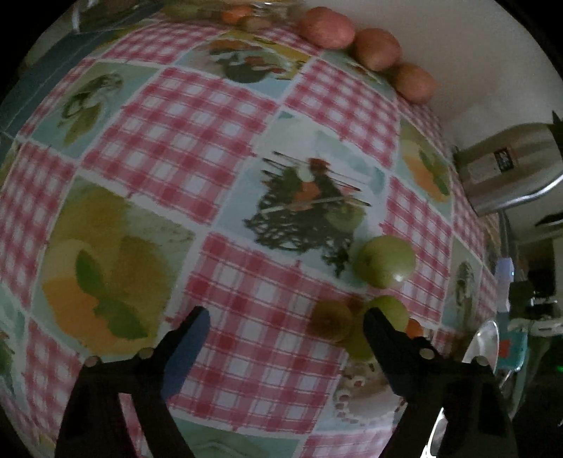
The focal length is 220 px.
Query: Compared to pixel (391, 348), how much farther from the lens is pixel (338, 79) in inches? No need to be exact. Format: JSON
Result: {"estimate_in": 5}
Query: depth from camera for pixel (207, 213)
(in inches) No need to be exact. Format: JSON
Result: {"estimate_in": 5}
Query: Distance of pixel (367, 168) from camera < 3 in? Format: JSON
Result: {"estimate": false}
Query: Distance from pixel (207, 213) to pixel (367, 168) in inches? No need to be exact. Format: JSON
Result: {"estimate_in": 6}
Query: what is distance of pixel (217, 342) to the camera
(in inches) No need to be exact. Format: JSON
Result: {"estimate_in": 5}
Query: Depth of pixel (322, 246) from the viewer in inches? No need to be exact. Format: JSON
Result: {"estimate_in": 6}
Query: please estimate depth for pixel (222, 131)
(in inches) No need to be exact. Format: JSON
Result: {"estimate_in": 6}
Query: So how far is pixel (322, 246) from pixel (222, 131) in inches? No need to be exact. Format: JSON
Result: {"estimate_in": 5}
